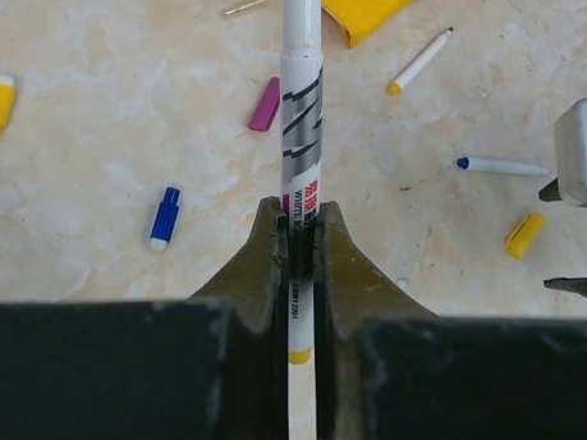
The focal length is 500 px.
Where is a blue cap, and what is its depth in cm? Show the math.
Position in the image: (166, 212)
Endpoints: (159, 239), (175, 188)
Apparent size = sqrt((175 - 159)^2 + (239 - 188)^2) = 53 px
True size ≈ 3.3 cm
Distance = focal length * true size / apparent size = 500 * 3.3 / 53 = 31.1 cm
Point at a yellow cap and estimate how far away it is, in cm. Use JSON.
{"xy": [528, 229], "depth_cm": 38.2}
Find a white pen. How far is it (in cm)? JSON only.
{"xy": [397, 86], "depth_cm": 38.0}
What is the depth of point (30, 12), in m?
0.325
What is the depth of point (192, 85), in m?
0.343
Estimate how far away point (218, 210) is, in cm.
32.6
